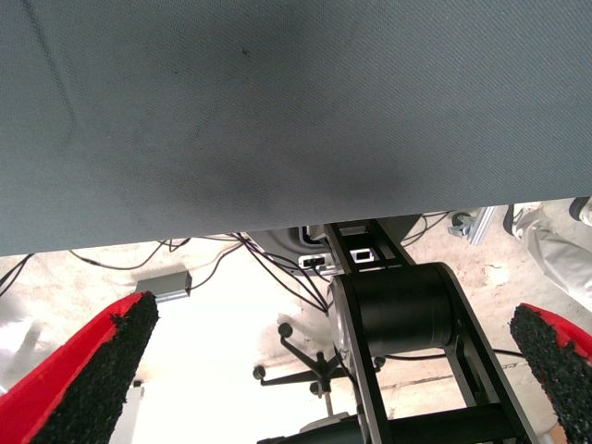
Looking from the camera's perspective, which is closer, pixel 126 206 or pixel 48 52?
pixel 48 52

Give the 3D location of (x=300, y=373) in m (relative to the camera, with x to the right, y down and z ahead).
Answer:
(-0.010, 0.733, 1.784)

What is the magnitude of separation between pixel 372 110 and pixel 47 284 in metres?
1.570

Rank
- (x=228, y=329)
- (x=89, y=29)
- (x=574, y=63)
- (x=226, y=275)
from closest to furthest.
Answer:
1. (x=89, y=29)
2. (x=574, y=63)
3. (x=226, y=275)
4. (x=228, y=329)

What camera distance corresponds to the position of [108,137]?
0.146 m

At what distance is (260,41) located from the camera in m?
0.131

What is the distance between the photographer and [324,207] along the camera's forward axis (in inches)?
7.19

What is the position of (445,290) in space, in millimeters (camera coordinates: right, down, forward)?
(193, 88, 483)

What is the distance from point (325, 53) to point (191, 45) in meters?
0.049

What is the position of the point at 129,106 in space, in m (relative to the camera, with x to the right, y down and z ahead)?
(-0.068, -0.046, 0.139)

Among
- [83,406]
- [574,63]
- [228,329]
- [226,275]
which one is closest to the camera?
[83,406]

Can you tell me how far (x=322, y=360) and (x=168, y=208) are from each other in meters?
1.706

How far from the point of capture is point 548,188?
194 millimetres

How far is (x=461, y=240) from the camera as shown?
139.4cm

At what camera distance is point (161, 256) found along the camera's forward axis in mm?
1324

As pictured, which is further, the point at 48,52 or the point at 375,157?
the point at 375,157

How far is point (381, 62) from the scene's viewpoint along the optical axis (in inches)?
5.57

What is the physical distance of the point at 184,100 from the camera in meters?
0.141

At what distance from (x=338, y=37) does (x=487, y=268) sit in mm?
1599

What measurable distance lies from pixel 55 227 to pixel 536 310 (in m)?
0.194

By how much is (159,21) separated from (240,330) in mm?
1613

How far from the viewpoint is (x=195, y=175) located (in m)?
0.162
